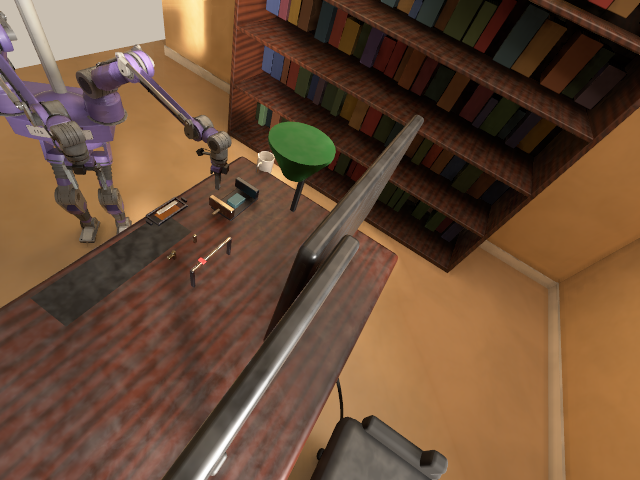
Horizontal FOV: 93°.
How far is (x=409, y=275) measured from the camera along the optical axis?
8.492 feet

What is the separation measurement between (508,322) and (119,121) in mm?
3076

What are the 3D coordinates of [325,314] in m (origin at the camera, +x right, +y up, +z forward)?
(0.023, -0.309, 1.260)

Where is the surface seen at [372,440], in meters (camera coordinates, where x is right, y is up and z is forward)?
(0.205, -0.781, 1.184)

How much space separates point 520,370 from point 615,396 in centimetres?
54.7

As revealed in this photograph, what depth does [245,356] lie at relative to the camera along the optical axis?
1.073 m

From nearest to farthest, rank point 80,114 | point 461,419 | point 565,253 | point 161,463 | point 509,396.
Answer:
point 161,463 → point 80,114 → point 461,419 → point 509,396 → point 565,253

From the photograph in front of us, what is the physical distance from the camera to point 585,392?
203.2 centimetres

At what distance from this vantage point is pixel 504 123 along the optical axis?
2.102m

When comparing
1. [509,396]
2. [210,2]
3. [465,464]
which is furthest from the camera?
[210,2]

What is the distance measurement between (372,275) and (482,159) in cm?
130.9

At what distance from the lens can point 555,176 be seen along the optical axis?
1868 millimetres

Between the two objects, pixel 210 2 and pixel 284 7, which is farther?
pixel 210 2

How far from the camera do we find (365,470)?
111.5 cm

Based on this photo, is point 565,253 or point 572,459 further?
point 565,253

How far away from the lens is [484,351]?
91.91 inches

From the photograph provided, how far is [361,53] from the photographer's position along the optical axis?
2325 mm

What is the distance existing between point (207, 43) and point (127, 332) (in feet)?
10.990

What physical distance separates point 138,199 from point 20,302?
1453 millimetres

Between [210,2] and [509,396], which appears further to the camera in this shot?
[210,2]

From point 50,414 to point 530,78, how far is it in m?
2.984

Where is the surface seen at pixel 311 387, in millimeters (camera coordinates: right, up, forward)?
(-30, -521, 1073)

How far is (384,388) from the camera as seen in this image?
194.6 centimetres
